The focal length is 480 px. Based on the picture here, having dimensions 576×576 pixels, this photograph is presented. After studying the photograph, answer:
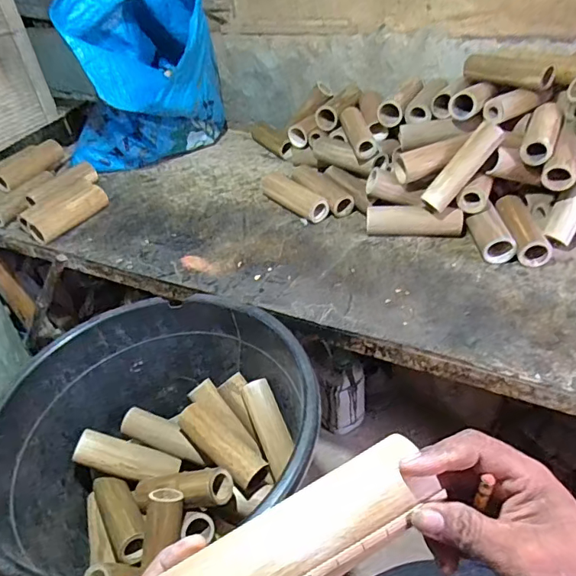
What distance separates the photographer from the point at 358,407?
3.792 feet

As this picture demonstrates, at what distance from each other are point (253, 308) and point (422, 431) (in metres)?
0.67

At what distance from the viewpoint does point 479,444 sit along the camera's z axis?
0.28 metres

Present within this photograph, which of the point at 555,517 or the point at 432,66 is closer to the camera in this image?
the point at 555,517

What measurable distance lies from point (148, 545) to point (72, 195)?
773mm

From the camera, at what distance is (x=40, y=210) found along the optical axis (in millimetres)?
1067

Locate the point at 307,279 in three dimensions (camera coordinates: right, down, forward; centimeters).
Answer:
(3.6, -1.6, 87.7)

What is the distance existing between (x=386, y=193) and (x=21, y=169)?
883 millimetres

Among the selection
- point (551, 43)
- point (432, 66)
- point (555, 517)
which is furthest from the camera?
point (432, 66)

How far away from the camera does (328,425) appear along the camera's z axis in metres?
1.21

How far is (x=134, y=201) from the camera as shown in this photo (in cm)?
116.0

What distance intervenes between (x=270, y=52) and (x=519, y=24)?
0.60 m

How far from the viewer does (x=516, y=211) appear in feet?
2.94

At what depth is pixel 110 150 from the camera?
4.101ft

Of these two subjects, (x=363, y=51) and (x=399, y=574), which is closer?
(x=399, y=574)

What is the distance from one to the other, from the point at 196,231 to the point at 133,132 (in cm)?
40.0

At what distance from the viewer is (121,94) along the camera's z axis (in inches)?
40.64

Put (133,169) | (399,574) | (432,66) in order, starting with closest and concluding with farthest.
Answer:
(399,574), (432,66), (133,169)

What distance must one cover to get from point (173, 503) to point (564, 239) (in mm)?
805

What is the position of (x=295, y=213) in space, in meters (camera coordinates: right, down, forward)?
(0.016, -0.161, 1.033)

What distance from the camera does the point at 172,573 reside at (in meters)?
0.26

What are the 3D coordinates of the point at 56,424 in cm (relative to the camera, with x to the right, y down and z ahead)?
(-40.0, 23.6, 82.7)

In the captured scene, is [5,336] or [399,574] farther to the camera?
[5,336]
